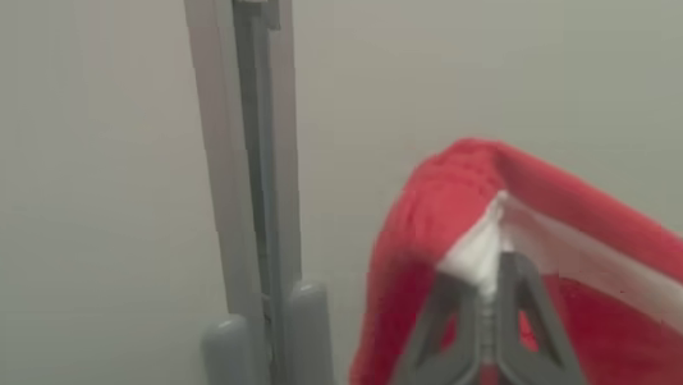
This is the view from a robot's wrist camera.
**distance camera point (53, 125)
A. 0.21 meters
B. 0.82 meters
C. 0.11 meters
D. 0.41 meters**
D.

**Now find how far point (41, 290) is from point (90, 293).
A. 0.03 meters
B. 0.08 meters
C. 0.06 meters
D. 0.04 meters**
A.

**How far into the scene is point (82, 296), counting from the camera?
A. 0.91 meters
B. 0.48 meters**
B.

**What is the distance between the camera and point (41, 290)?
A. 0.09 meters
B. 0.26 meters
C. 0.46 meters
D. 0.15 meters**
C.

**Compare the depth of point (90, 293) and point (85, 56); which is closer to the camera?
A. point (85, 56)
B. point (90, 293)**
A.

